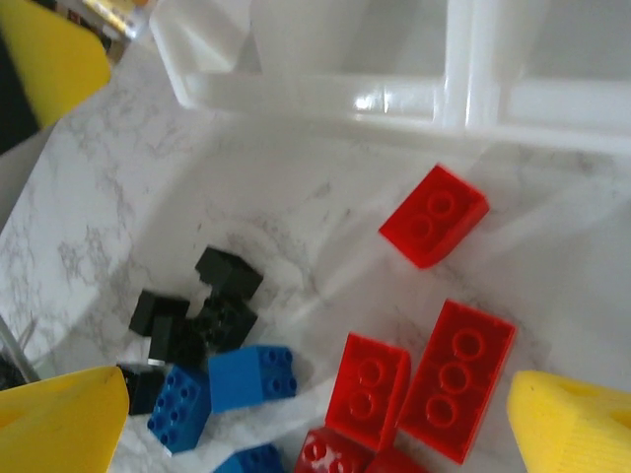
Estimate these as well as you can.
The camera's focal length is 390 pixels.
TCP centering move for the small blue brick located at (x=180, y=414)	3.5 inches to the left, 5.3 inches down.
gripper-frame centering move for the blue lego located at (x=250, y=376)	1.5 inches to the left, 3.4 inches down.
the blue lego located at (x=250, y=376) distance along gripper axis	3.7 inches.
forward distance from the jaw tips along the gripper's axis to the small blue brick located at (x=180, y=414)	4.2 inches.
